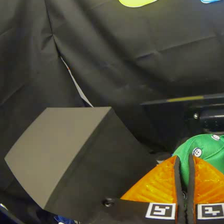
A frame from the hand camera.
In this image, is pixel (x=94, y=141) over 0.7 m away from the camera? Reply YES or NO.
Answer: NO
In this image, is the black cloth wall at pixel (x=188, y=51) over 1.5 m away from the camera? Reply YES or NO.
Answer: NO
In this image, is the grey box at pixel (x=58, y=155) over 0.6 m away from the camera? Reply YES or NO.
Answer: NO
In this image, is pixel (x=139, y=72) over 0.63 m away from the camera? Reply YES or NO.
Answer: YES
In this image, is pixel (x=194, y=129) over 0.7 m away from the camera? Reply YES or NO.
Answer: NO
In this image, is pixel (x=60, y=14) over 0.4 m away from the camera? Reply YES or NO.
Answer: YES
